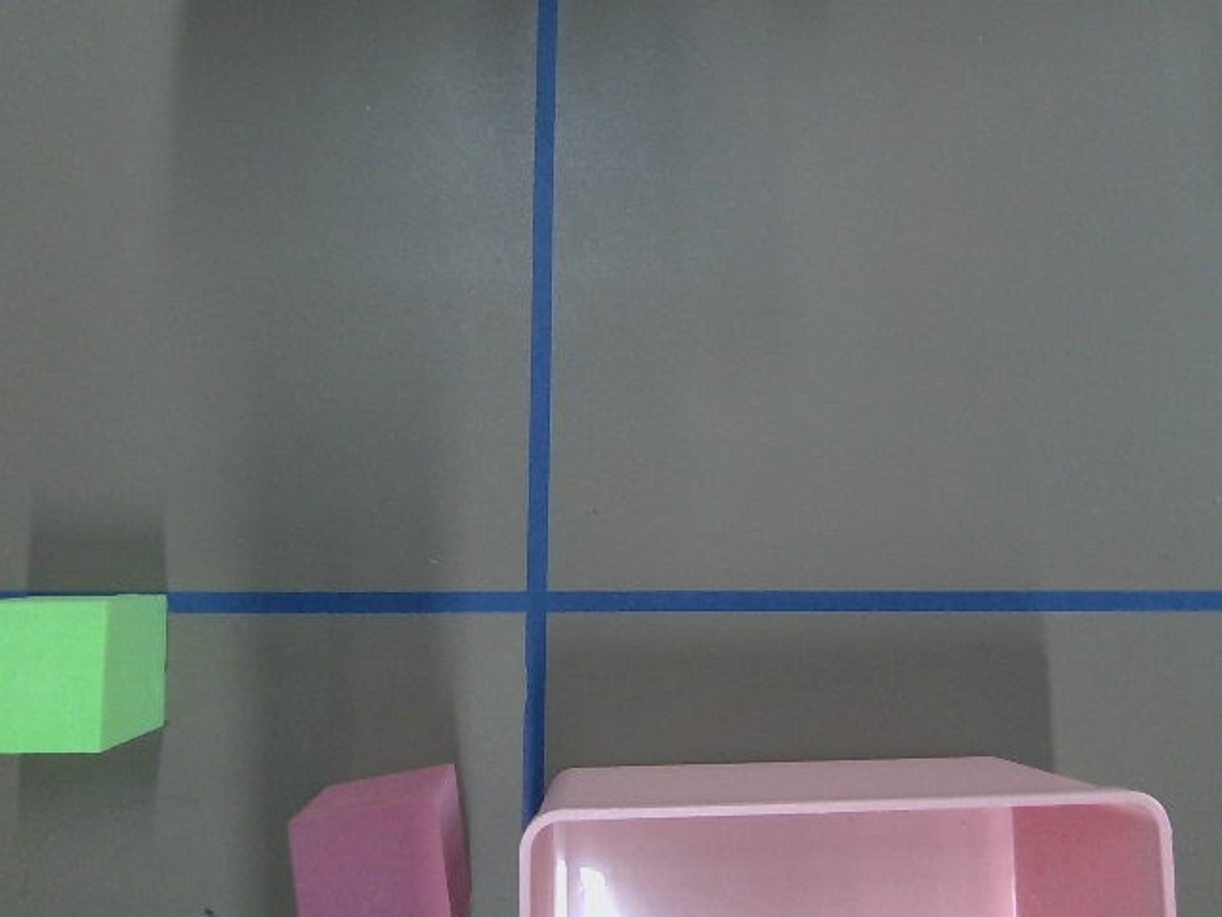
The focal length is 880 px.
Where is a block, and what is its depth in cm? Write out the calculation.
Location: (83, 658)
Edge pixels: (83, 597), (83, 751)
Size in pixels = 751 − 597 = 154 px
Physical size ≈ 6.2 cm
Distance = focal length × physical size ÷ size in pixels = 880 × 6.2 ÷ 154 = 35.4 cm
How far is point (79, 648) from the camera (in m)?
0.357
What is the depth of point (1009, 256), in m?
0.458
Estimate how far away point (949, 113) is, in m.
0.464
